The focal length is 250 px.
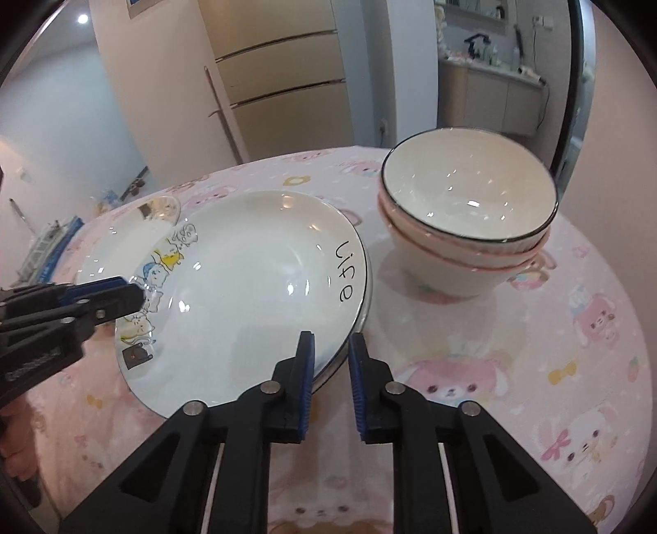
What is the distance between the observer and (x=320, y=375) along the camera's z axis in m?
0.115

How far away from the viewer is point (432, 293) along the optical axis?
7.11 inches

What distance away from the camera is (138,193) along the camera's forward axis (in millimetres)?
2323

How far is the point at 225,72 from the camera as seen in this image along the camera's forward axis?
749 mm

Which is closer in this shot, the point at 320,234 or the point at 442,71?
the point at 320,234

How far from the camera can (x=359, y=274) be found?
0.148 meters

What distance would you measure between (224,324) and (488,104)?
1613 mm

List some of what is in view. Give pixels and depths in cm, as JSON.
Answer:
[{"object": "pink cartoon tablecloth", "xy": [534, 370], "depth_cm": 12.5}]

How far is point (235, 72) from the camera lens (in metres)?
0.758

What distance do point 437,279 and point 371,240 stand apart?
0.303ft

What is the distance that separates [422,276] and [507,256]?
0.060 m

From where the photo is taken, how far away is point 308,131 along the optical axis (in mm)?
1038

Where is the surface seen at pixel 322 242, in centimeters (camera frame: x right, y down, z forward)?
(-0.4, -2.4, 18.5)

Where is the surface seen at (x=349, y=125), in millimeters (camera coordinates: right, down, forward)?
(102, -699, 1032)

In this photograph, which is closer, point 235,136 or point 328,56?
point 328,56

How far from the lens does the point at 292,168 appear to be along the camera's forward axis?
33.6cm

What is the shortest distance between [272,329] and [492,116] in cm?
163.5

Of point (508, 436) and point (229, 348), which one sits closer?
point (508, 436)
